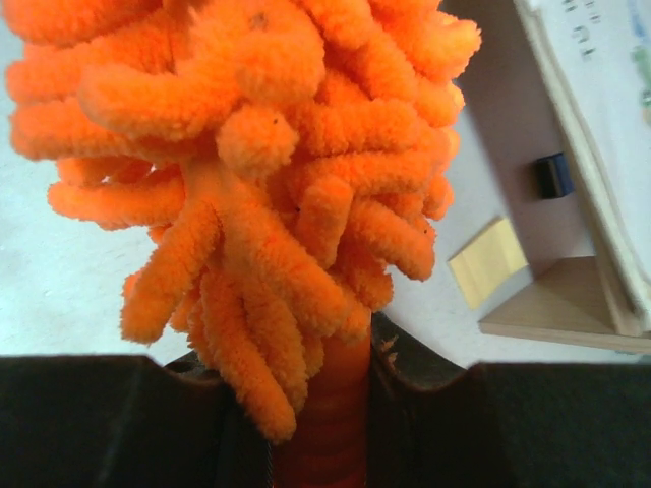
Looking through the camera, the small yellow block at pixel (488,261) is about 35.6 centimeters away.
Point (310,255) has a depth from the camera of 7.4 centimeters.
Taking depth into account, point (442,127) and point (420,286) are 25.0 centimeters apart.
